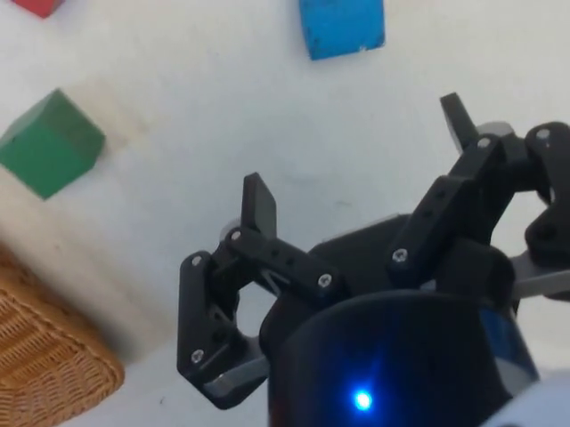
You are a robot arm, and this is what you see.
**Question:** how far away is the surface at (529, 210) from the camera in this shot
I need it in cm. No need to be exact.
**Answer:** ~51 cm

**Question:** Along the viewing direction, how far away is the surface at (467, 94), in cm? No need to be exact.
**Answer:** ~43 cm

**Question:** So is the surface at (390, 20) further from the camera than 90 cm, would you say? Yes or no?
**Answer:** no

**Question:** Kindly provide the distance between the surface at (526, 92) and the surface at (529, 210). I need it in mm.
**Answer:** ~121 mm

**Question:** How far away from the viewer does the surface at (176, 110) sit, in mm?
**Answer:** ~422 mm

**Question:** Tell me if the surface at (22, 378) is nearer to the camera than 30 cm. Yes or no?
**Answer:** no

